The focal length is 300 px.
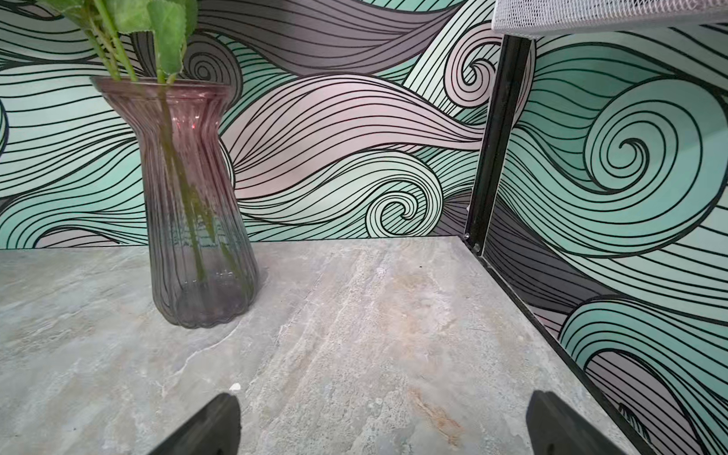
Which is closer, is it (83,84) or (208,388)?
(208,388)

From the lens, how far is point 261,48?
43.7 centimetres

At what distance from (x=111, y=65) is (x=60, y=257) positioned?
0.977 feet

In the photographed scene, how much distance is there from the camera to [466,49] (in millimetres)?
463

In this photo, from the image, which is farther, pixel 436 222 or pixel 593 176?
pixel 436 222

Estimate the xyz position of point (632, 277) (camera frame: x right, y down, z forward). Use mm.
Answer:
(265, 46, 279)

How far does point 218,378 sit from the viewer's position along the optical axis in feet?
0.884

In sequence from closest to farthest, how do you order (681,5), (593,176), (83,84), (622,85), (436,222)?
(681,5)
(622,85)
(593,176)
(83,84)
(436,222)

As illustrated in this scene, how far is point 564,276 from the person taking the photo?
0.357 m

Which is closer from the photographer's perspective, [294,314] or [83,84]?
[294,314]

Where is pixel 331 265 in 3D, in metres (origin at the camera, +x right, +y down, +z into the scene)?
(-0.046, 0.052, 0.442)

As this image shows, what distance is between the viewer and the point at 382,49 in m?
0.452

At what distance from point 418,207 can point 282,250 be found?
0.260 meters

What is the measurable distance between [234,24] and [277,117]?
4.69 inches

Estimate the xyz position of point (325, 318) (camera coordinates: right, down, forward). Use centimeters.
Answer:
(-4.3, 9.9, 34.5)

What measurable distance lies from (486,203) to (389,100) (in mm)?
230

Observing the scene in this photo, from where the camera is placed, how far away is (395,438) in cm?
23.0

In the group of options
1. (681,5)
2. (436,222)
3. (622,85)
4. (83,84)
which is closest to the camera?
(681,5)

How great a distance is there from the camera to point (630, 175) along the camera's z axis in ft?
0.923

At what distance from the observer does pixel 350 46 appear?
44.8 cm

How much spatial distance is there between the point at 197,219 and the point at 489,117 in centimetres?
44.8

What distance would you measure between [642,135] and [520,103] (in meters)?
0.186

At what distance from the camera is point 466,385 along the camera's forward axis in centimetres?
27.5
